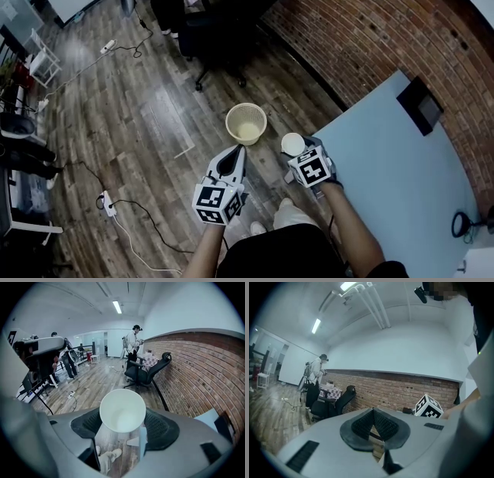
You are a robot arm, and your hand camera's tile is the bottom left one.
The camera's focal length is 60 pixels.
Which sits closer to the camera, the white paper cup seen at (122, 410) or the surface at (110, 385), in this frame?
the white paper cup seen at (122, 410)
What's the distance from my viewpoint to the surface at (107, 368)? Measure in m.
2.522 m
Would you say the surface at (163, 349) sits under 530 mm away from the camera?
no
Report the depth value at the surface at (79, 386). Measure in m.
1.382 m
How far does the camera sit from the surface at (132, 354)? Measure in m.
1.647 m
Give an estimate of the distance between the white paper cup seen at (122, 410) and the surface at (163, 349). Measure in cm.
176.5 cm
